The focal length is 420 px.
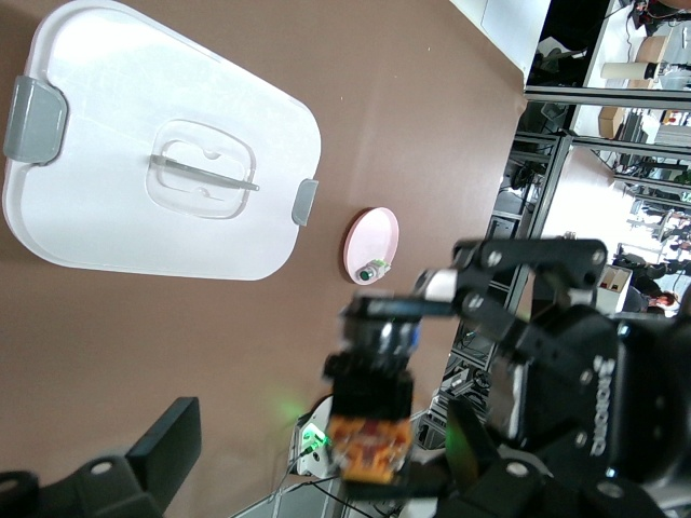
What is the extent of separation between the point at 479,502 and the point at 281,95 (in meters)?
0.492

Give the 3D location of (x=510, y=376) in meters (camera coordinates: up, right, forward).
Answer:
(-0.052, 0.074, 0.192)

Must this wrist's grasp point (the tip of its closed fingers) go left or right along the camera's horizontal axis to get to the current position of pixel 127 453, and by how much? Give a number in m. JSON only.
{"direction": "left", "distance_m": 0.052}

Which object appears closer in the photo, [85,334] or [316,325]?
[85,334]

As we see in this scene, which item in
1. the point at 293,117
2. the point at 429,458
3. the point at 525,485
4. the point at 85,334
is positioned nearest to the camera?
the point at 525,485

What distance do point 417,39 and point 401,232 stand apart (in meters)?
0.440

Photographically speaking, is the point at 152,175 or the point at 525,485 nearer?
the point at 525,485

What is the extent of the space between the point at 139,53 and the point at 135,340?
0.410 m

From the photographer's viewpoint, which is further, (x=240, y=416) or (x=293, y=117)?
(x=240, y=416)

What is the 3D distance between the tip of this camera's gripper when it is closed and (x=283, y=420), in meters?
0.841

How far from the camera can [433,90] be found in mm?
987

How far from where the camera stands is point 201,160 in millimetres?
447

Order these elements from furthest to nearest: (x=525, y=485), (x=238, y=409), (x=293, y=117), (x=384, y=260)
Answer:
1. (x=384, y=260)
2. (x=238, y=409)
3. (x=293, y=117)
4. (x=525, y=485)

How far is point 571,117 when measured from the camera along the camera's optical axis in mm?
1939

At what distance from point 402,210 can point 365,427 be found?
0.882 meters

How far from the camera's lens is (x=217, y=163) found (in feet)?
1.518

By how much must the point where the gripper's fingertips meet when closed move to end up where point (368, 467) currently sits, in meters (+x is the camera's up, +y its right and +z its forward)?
(-0.032, 0.019, 0.029)

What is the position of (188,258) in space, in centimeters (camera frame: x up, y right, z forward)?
(0.6, -18.3, 47.5)

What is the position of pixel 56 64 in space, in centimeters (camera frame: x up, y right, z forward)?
(16.0, -23.4, 33.2)

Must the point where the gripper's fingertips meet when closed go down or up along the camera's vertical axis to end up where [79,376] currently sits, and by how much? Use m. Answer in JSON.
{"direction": "down", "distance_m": 0.093}

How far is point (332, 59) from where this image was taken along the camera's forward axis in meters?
0.732

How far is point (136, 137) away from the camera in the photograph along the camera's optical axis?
0.391 metres

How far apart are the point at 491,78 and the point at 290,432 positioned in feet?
3.570

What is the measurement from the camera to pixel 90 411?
59.7 centimetres

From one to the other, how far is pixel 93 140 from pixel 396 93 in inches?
26.38

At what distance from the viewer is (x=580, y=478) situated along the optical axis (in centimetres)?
18.1

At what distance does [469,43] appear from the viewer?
3.415 feet
